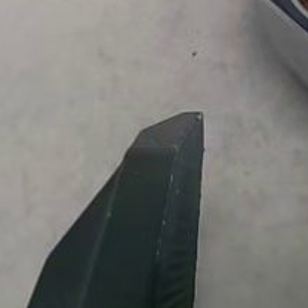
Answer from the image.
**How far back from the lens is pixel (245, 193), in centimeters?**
About 13.1 centimeters

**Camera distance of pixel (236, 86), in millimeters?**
About 152 millimeters

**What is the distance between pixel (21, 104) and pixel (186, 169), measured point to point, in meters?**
About 0.099 meters

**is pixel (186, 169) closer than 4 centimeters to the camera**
No

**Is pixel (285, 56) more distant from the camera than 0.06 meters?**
Yes

